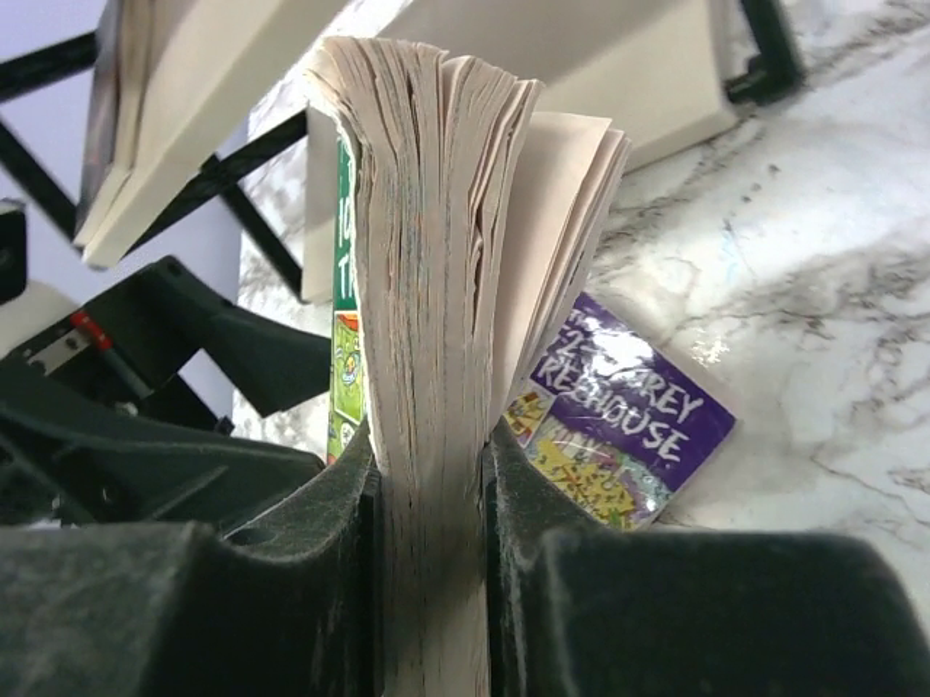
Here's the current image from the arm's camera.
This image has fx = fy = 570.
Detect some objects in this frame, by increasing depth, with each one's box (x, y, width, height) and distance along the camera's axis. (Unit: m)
purple book: [506, 293, 229, 237], 0.330 m
purple book: [76, 0, 48, 231], 0.420 m

